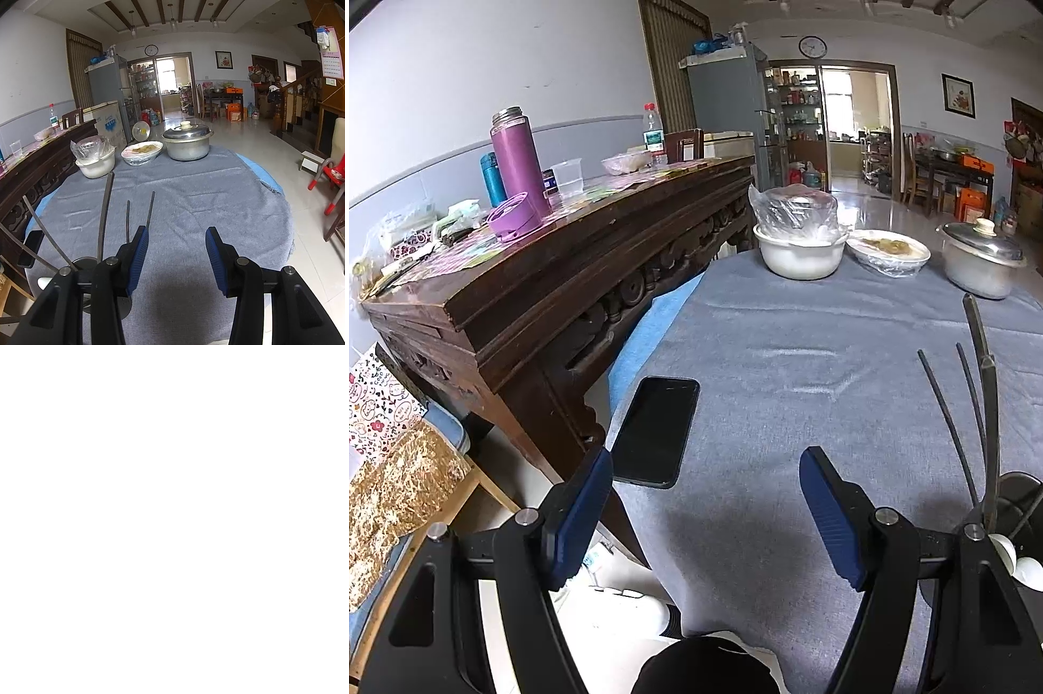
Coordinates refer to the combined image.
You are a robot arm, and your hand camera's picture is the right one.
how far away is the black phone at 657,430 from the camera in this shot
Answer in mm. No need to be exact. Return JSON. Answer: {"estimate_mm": 333}
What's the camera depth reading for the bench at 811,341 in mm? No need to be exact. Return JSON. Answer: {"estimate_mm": 421}
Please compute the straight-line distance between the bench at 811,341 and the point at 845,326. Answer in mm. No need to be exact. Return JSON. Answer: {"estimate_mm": 68}
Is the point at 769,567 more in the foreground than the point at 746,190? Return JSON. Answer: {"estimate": true}
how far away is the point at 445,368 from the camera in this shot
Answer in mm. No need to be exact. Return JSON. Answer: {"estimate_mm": 385}
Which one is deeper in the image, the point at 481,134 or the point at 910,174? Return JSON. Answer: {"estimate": "point at 910,174"}
